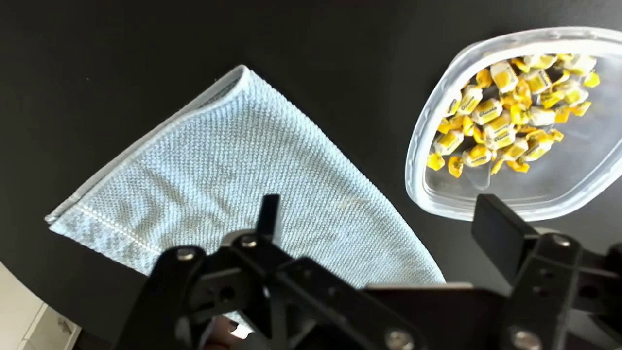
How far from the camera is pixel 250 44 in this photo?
272mm

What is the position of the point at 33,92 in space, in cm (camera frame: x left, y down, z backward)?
(23.4, -7.0, -29.9)

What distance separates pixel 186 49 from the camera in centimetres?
27.4

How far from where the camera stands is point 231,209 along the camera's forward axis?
0.388 m

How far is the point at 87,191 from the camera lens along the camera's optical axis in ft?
1.245

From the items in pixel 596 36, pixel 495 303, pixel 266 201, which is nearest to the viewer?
pixel 495 303

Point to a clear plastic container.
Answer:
[573,183]

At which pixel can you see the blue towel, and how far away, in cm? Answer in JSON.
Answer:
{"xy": [208, 165], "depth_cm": 34.5}

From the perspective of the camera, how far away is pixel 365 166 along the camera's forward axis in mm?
357

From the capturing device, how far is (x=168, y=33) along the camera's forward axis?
0.265 meters

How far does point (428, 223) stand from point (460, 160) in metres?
0.105

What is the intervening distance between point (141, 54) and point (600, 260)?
303mm

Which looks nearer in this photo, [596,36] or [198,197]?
[596,36]

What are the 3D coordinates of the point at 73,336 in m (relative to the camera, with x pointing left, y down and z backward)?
(1.228, 0.824, -1.832)

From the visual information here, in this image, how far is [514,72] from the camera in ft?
0.914

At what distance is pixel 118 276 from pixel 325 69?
0.418 m

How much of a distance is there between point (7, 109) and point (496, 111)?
416 mm

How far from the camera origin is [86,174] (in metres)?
0.365

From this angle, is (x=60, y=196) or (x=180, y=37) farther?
(x=60, y=196)
